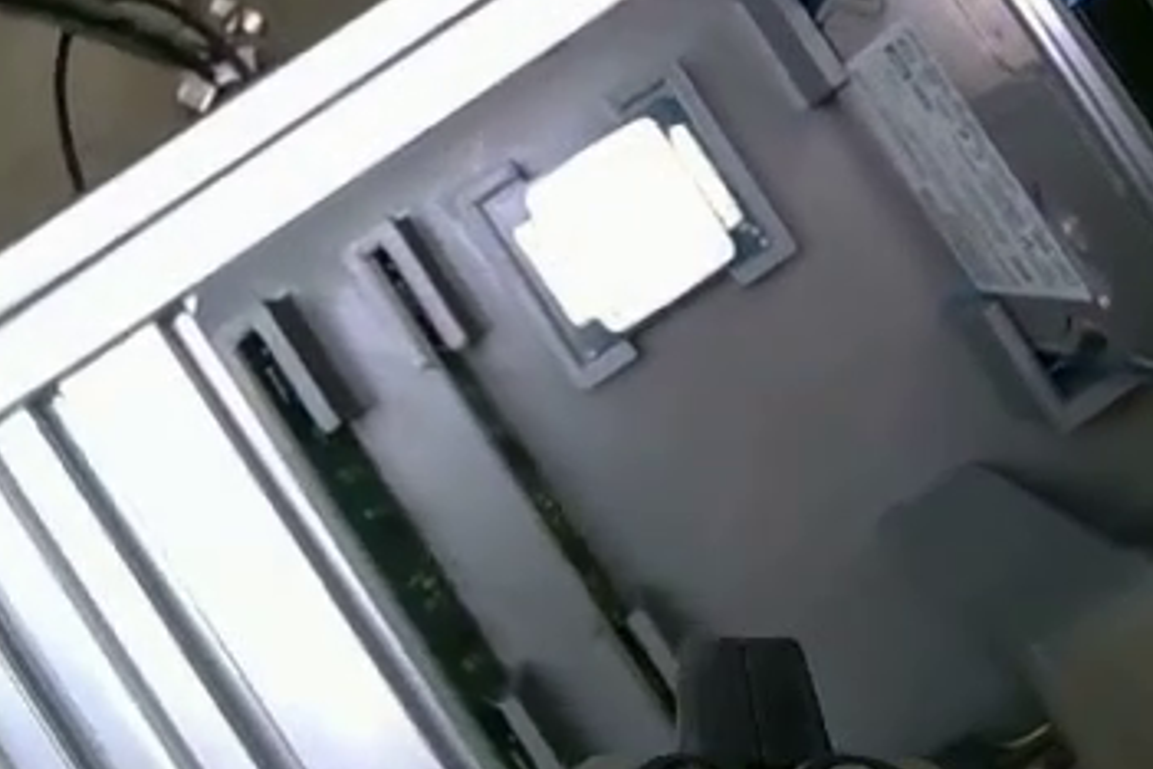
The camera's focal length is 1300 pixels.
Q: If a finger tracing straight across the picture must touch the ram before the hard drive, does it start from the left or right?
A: Left
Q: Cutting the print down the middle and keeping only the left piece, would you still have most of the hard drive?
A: No
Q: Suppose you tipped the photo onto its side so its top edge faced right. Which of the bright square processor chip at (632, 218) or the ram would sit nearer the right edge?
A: The bright square processor chip
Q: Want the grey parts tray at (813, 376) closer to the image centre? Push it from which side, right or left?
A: Right
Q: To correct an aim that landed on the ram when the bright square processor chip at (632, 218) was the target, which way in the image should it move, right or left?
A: Right
